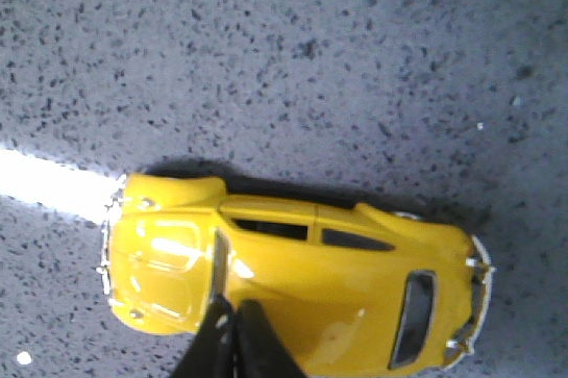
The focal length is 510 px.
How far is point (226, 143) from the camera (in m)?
0.157
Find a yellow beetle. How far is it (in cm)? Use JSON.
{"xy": [297, 287], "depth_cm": 12.3}
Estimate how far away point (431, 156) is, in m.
0.150
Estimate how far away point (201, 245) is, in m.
0.129
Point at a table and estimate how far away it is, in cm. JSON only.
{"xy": [26, 266], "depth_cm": 17.5}
